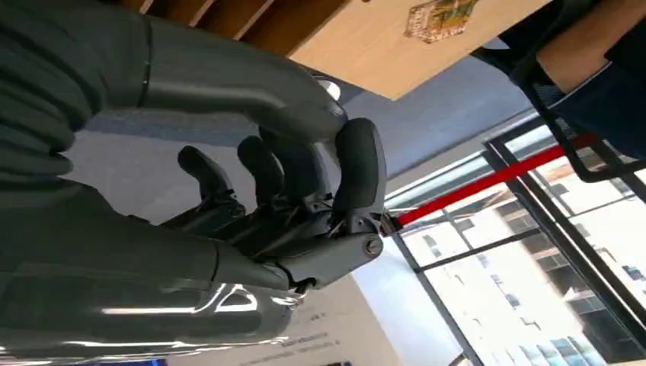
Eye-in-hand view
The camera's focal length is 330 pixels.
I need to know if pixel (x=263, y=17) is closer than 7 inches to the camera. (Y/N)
N
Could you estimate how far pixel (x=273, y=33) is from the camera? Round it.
about 10 inches
